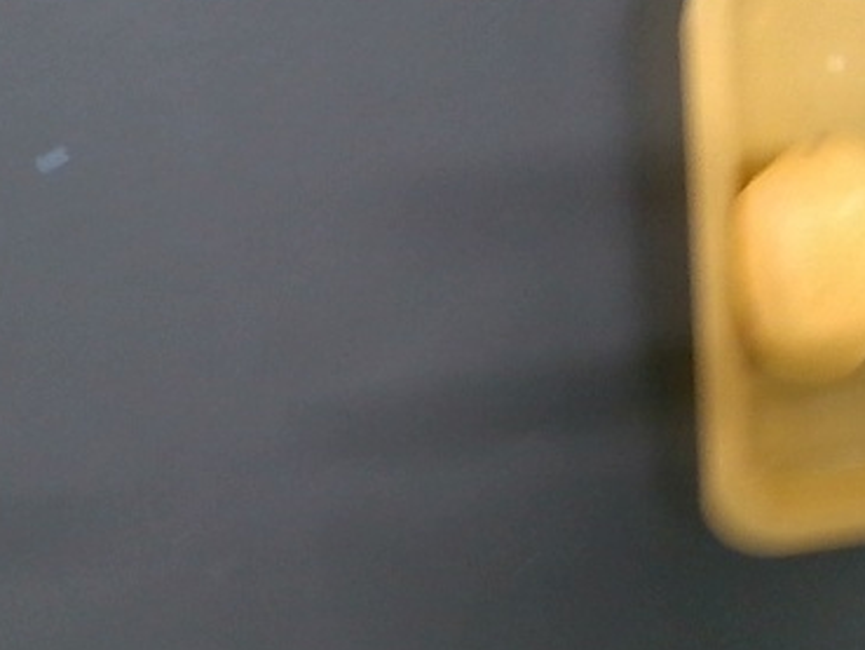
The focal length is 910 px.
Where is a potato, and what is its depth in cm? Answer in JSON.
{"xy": [826, 256], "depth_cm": 33.3}
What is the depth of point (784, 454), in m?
0.42
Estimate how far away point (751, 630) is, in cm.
46.1
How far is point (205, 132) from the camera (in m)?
0.36
